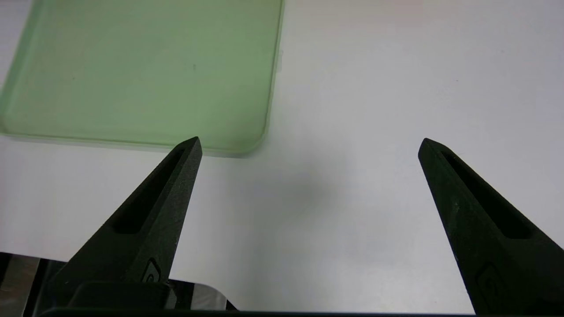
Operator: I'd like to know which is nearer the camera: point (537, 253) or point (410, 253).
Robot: Point (537, 253).
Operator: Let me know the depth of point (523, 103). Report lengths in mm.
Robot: About 301 millimetres.
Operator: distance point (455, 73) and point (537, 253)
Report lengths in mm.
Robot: About 309 millimetres.
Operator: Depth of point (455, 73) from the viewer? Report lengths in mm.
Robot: About 319 millimetres.
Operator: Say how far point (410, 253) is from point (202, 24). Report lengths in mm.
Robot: About 372 millimetres.
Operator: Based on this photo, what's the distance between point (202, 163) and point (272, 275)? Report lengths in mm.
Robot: About 149 millimetres.
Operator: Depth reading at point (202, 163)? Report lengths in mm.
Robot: About 335 millimetres.
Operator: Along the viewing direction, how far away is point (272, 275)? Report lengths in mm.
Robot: About 295 millimetres.
